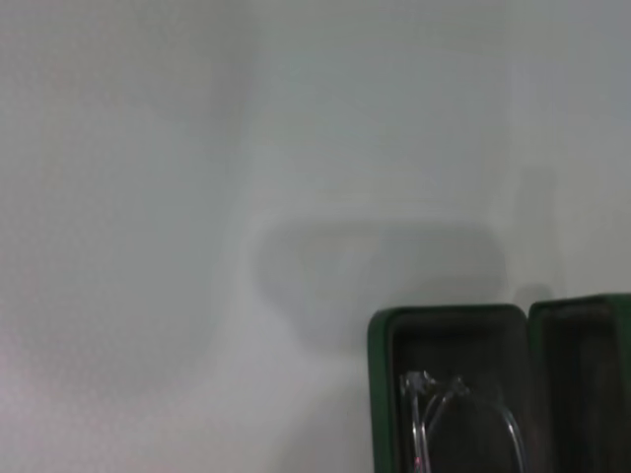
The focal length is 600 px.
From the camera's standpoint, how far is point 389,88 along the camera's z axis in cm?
25.7

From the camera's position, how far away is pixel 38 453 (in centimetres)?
19.2

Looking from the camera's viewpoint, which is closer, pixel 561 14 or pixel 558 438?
pixel 558 438

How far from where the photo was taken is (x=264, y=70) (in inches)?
9.37

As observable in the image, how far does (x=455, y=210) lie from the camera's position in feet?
0.849

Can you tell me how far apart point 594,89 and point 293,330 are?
19.6 centimetres

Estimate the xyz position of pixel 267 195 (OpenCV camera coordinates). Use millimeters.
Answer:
(-21, -16, 230)

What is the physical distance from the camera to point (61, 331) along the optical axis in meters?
0.200

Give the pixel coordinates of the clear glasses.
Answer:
[460,423]

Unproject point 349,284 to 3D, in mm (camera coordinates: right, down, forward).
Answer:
(11, 18, 236)

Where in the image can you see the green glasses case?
[380, 395]

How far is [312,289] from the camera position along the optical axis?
231 millimetres

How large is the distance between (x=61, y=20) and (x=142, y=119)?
0.044m

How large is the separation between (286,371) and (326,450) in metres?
0.033

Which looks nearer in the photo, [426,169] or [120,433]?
[120,433]

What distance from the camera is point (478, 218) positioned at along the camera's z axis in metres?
0.263

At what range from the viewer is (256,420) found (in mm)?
216

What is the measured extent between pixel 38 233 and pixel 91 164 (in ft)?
0.096
